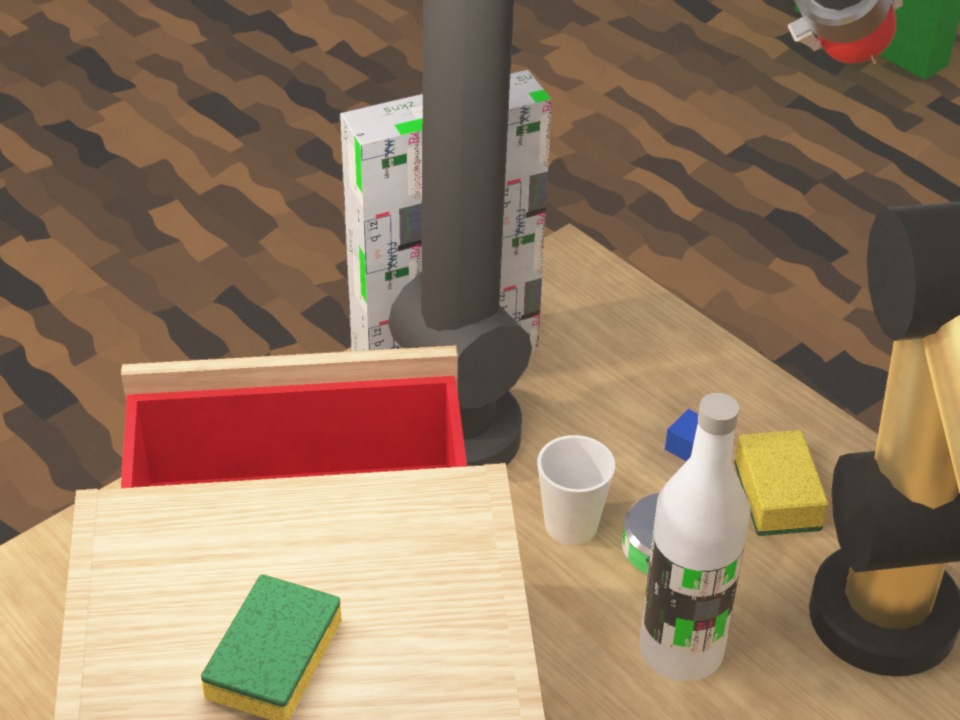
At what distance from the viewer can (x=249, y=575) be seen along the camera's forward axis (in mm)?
1194

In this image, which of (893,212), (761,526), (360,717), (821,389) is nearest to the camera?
(360,717)

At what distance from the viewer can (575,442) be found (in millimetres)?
1596

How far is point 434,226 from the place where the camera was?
1.492 m

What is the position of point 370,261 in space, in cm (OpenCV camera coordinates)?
(-10.4, -9.4, 162.6)

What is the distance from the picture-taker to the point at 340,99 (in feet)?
11.405

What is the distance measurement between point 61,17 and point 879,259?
2.736 meters

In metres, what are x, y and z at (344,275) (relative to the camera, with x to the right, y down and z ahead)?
(-0.244, -0.152, 3.075)

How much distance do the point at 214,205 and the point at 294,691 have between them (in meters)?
2.207

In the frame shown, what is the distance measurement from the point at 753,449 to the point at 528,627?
544 mm

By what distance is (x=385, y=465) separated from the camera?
1.457 m

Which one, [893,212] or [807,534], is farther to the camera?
[807,534]

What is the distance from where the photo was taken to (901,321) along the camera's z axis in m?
1.286

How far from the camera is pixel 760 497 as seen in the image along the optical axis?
1603 mm

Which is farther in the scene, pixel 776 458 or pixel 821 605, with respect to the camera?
pixel 776 458

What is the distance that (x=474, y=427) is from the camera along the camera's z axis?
1.651m

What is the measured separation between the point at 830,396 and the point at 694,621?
4.897 feet
